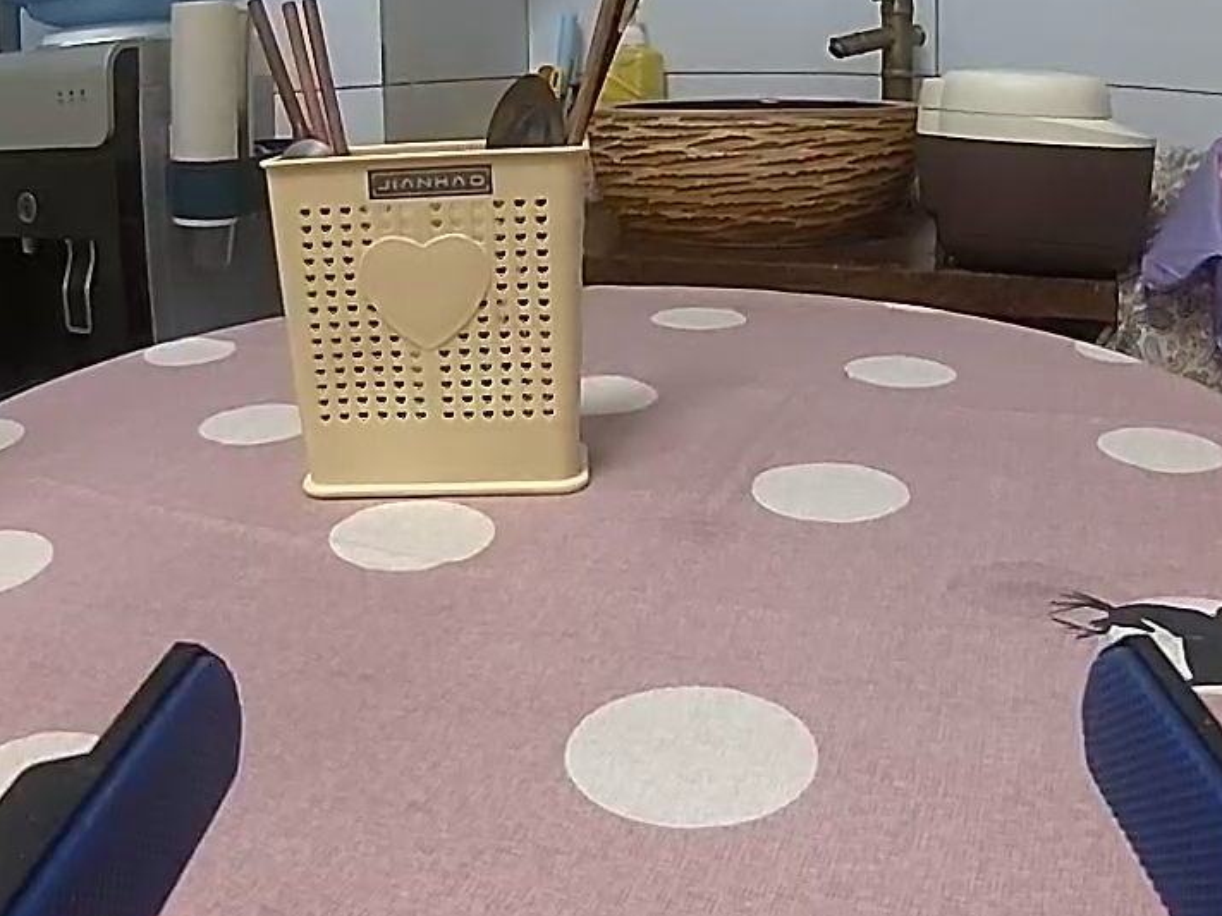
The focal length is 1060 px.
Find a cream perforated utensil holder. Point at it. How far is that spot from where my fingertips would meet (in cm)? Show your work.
Where the fingertips would meet: at (668, 639), depth ≈ 12.9 cm
Cream perforated utensil holder: at (423, 265), depth ≈ 44.7 cm
Forward = object depth - fingertip depth = 44.7 - 12.9 = 31.8 cm
Right of the fingertips ≈ -10.3 cm
Down from the fingertips ≈ -7.2 cm
Straight-line distance = √(forward² + right² + down²) = √(31.8² + (-10.3)² + (-7.2)²) = 34.2 cm
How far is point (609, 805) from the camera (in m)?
0.267
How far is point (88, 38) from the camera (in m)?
1.017
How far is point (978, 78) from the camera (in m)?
0.911
